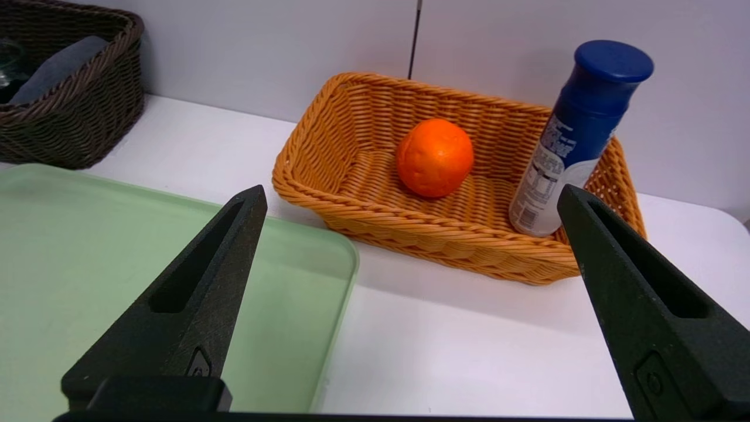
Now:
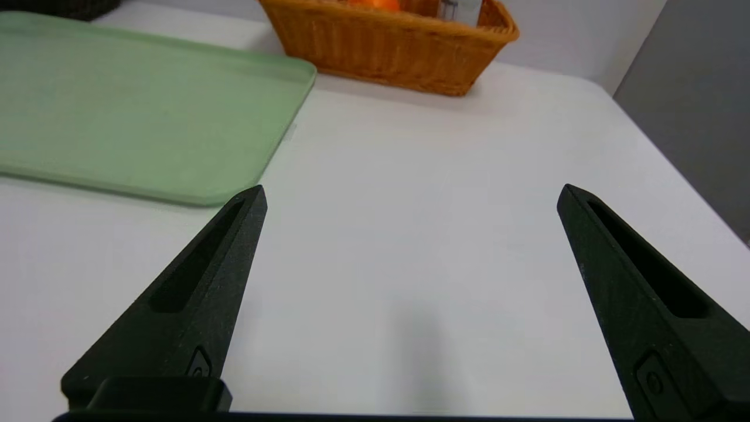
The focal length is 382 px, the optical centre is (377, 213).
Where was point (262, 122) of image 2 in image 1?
[283, 380]
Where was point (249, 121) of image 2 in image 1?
[268, 378]
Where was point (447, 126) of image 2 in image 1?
[525, 366]
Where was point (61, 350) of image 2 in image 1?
out of view
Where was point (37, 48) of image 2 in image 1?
[40, 224]
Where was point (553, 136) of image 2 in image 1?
hidden
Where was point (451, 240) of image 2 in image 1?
out of view
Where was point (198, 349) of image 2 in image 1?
on the gripper
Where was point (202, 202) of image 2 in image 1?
out of view
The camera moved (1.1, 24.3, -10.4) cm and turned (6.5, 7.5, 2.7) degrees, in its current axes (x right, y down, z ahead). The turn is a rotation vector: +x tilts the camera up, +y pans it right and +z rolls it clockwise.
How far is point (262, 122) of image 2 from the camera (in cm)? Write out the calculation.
In image 1: (283, 380)
Lens distortion: small
Corrected for the turn = (283, 380) rotated by (-6.5, -7.5, -2.7) degrees = (230, 449)
Disparity in y = 449 - 122 = 327 px
Pixels from centre = 449 - 213 = 236 px
Depth = (focal length * move down - pixels from centre * move ahead) / disparity = (382 * 24.3 - 236 * (-10.4)) / 327 = (9282.6 - (-2454.4)) / 327 = 11737 / 327 = 35.9 cm
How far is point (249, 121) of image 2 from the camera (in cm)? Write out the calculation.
In image 1: (268, 378)
Lens distortion: small
Corrected for the turn = (268, 378) rotated by (-6.5, -7.5, -2.7) degrees = (213, 449)
Disparity in y = 449 - 121 = 328 px
Pixels from centre = 449 - 213 = 236 px
Depth = (focal length * move down - pixels from centre * move ahead) / disparity = (382 * 24.3 - 236 * (-10.4)) / 328 = (9282.6 - (-2454.4)) / 328 = 11737 / 328 = 35.8 cm
